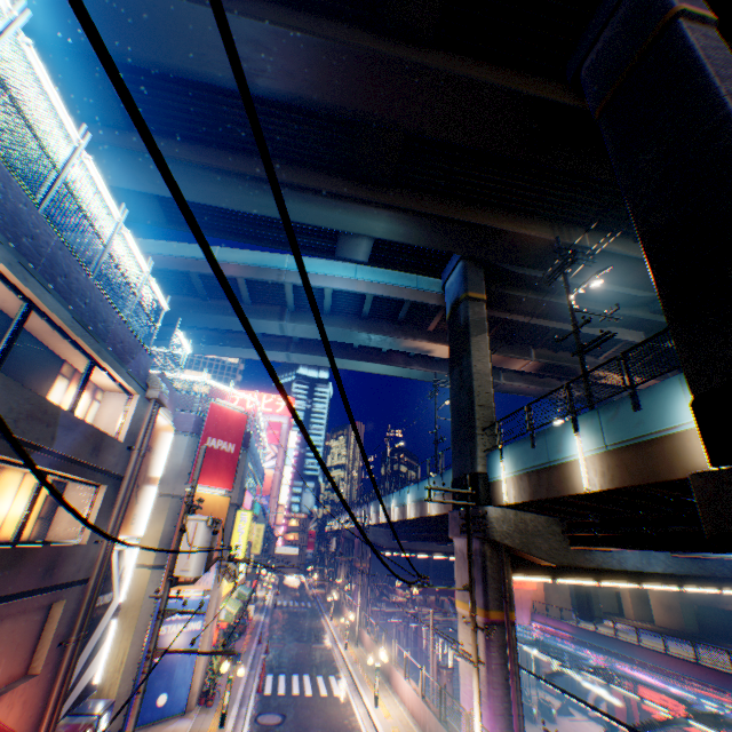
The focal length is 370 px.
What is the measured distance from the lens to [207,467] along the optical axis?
19078 mm

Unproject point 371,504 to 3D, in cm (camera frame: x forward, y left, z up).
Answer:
(4441, -62, -1686)

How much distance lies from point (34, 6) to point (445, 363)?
33960 mm

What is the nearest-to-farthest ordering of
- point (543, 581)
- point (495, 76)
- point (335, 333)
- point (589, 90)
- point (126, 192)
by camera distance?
point (589, 90) < point (495, 76) < point (126, 192) < point (335, 333) < point (543, 581)

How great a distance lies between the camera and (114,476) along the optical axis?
38.4 feet

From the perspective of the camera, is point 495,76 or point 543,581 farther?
point 543,581

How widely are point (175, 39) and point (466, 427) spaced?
69.9 ft

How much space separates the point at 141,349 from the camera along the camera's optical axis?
12.3m

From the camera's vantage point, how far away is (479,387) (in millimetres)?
20469

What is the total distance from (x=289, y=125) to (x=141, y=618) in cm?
2366

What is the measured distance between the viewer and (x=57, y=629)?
9828 millimetres

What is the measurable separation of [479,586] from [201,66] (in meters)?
24.9

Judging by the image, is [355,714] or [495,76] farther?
[355,714]

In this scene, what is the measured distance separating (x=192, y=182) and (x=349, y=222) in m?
8.74

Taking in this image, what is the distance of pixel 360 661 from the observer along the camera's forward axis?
24.9 metres

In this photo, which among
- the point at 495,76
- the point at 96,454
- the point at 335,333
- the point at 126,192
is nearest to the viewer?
the point at 96,454

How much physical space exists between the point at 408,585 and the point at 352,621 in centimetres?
2752

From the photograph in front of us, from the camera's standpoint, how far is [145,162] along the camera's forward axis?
62.3 feet

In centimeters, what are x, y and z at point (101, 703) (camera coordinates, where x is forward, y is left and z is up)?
(1175, 850, -1085)

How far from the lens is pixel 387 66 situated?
14.4 m

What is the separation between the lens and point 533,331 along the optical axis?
104ft

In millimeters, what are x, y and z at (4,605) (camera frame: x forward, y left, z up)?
(7770, 7685, -5087)

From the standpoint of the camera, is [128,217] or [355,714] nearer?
[355,714]
